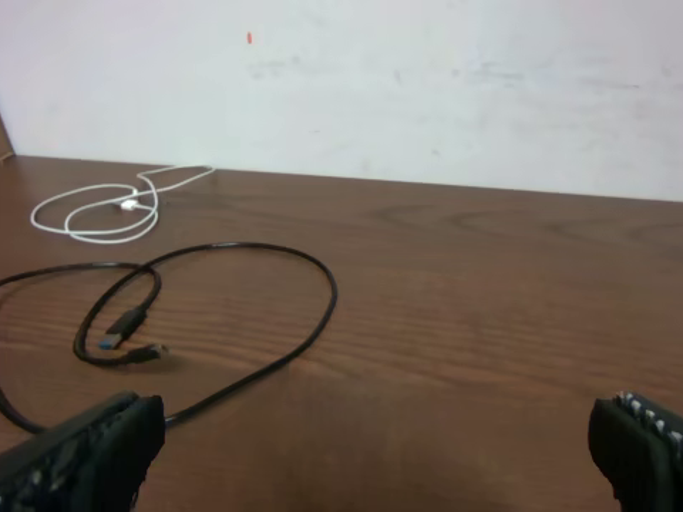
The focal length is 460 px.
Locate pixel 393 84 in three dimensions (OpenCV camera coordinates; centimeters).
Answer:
(6.4, -20.7, 55.4)

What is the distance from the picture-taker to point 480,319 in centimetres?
37.4

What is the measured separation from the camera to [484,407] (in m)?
0.297

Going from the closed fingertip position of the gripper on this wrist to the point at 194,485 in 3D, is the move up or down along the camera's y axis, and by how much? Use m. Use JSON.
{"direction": "down", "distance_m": 0.090}

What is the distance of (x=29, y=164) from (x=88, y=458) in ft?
2.310

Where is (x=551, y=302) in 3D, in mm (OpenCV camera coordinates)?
(185, 41, 392)

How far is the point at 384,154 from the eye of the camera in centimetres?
60.0

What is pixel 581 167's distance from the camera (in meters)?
0.565

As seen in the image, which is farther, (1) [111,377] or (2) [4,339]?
(2) [4,339]

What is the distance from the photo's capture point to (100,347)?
1.140 ft

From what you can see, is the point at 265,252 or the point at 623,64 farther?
the point at 623,64

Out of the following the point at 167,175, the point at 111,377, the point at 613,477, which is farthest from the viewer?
the point at 167,175

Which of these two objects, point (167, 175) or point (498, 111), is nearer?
point (498, 111)

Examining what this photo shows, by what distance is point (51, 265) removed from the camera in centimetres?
44.2

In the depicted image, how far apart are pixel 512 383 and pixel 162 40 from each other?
1.797 ft

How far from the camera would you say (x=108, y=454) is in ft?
0.281

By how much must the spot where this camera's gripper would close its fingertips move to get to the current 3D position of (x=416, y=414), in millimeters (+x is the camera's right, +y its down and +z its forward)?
(41, 68, 198)

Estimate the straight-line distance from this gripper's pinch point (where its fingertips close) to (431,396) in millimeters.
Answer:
225

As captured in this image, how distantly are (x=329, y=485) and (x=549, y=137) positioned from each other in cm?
48.5

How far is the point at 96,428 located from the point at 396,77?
538mm

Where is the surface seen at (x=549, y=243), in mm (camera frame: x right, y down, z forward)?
(223, -13, 476)

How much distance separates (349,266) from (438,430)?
0.631 feet

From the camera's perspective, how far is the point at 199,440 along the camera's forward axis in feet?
0.922

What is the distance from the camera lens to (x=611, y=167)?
22.00 inches

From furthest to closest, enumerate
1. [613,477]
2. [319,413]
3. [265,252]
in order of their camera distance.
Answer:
[265,252] > [319,413] > [613,477]

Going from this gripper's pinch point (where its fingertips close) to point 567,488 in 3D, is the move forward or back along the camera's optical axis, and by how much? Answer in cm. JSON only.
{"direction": "forward", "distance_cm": 15.3}

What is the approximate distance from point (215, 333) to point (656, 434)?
0.325 m
